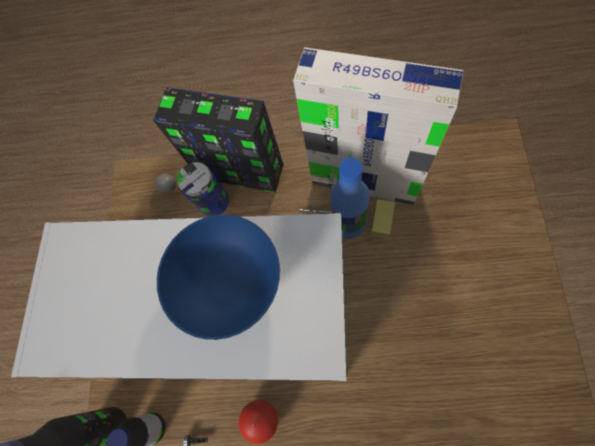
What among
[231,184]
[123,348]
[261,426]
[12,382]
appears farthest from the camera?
[12,382]

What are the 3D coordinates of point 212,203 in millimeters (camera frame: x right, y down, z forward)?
(-154, -35, 728)

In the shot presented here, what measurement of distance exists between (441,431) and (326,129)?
49.6 cm

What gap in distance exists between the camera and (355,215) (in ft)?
2.040

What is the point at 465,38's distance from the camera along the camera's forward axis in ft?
6.330

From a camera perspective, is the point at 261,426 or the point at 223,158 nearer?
the point at 261,426

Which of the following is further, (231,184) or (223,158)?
(231,184)

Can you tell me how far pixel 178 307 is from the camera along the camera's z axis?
0.505 metres

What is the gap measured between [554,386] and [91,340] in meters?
0.688

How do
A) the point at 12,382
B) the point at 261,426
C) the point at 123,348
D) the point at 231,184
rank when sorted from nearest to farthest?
the point at 123,348
the point at 261,426
the point at 231,184
the point at 12,382

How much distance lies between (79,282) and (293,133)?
1426 millimetres

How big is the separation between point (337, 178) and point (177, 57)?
1720 millimetres

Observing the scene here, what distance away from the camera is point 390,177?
2.177 feet

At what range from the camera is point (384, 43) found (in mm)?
1973

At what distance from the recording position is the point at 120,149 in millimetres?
1944

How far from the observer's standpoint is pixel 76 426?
0.560 m

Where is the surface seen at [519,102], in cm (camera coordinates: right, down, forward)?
(98.8, -53.7, 178.8)

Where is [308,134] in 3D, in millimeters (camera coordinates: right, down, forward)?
(16, -134, 606)

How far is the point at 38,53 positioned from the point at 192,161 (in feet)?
6.860

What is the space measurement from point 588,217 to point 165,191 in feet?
5.345

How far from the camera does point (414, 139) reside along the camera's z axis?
0.543 m

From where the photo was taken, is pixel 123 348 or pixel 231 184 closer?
pixel 123 348

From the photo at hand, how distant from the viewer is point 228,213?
0.784 m
